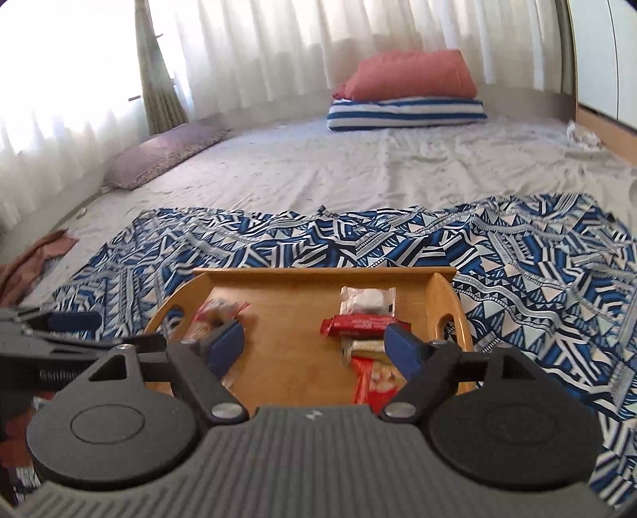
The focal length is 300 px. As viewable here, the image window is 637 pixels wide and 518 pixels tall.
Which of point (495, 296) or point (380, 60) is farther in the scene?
point (380, 60)

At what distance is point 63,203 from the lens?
0.999m

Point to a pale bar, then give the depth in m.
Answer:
(363, 348), 0.270 m

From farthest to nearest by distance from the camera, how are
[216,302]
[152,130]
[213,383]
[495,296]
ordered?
[152,130]
[216,302]
[495,296]
[213,383]

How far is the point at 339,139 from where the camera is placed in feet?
3.302

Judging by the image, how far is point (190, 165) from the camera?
44.67 inches

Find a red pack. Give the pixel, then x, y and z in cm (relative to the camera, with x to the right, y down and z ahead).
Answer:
[374, 383], at (4.9, 10.6, 22.5)

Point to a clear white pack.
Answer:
(367,300)

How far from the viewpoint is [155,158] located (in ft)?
3.940

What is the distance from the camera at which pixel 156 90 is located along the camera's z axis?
132.6 centimetres

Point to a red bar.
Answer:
(360, 325)

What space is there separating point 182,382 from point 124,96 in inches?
71.95

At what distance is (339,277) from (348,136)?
79.8 cm

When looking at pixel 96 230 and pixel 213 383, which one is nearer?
pixel 213 383

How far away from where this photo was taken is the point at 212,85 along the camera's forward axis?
1440mm

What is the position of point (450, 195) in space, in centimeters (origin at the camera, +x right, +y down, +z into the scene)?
(27.0, -11.8, 54.6)

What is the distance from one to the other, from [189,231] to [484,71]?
4.781 ft

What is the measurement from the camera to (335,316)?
0.320 m

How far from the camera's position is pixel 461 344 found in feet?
0.800

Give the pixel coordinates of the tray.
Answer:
(319, 275)

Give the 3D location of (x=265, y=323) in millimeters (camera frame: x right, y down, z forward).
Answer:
(-60, 83, 349)

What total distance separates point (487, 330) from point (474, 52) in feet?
4.653
